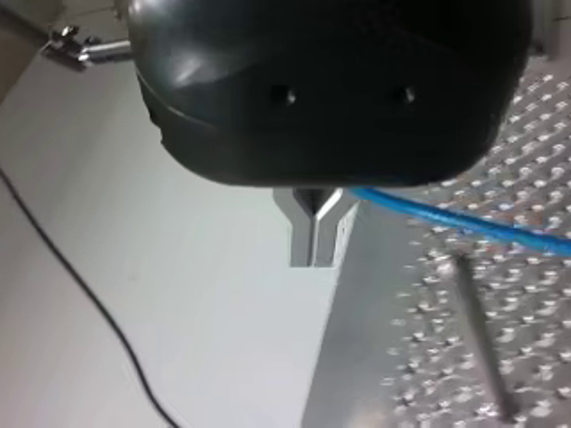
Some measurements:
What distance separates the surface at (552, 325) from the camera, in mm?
approx. 313 mm
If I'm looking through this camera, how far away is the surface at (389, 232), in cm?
approx. 39.2 cm
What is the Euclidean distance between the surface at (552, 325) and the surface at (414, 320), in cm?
approx. 7.7 cm
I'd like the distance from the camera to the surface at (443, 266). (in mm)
approx. 360 mm
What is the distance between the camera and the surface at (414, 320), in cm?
approx. 34.6 cm
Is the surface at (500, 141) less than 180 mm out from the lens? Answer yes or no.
no
